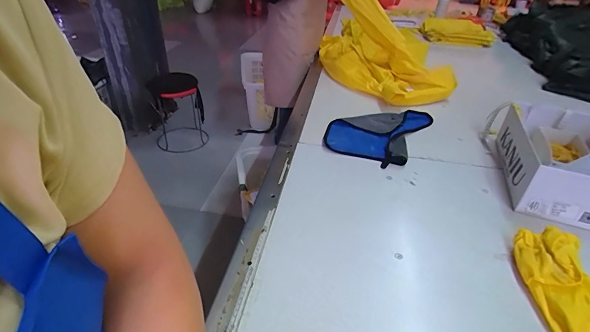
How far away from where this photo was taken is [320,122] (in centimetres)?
137.7

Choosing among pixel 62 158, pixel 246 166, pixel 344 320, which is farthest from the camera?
pixel 246 166

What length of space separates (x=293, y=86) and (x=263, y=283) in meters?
1.079

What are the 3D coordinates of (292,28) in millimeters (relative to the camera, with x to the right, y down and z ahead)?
(-11, -545, 1329)

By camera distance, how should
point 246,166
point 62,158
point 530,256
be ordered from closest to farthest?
1. point 62,158
2. point 530,256
3. point 246,166

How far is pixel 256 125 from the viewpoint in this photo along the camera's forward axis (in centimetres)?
269.7

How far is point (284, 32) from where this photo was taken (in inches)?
53.20

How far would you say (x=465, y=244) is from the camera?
0.665 meters

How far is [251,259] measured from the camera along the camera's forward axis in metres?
0.581

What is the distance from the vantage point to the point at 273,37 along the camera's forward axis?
138.7 centimetres

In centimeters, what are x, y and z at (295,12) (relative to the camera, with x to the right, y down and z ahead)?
(0.3, -59.3, 130.4)

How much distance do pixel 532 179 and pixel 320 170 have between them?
47.2 centimetres

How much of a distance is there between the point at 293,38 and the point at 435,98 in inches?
23.87

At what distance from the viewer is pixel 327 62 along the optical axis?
1.359m

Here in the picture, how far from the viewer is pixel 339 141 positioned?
95.7 cm

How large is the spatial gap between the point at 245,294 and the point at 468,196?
0.608 meters

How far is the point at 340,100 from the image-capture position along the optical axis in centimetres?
128.0

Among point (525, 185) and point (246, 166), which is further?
point (246, 166)

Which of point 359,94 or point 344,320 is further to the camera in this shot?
point 359,94

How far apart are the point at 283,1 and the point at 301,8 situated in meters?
0.080

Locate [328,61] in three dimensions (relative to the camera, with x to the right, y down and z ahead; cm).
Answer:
(13.6, -42.2, 135.4)

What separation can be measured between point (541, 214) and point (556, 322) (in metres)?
0.294

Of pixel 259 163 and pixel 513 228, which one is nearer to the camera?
pixel 513 228
